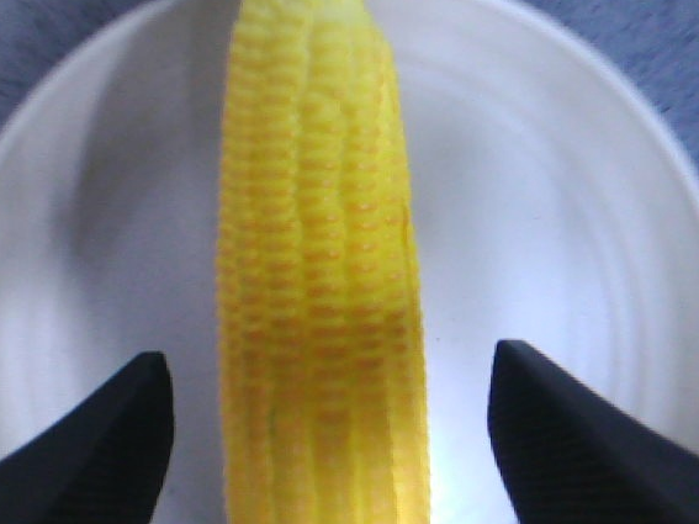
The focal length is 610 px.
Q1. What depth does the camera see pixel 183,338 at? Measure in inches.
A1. Pixel 183,338 sits about 6.9 in away.

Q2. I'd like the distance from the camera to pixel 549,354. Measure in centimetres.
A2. Close to 17.5 cm.

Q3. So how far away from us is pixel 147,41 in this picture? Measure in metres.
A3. I'd say 0.152 m.

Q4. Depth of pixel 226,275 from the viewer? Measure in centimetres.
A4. 12.8 cm.

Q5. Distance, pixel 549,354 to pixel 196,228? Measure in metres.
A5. roughly 0.106 m

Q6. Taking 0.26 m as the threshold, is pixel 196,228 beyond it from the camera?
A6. No.

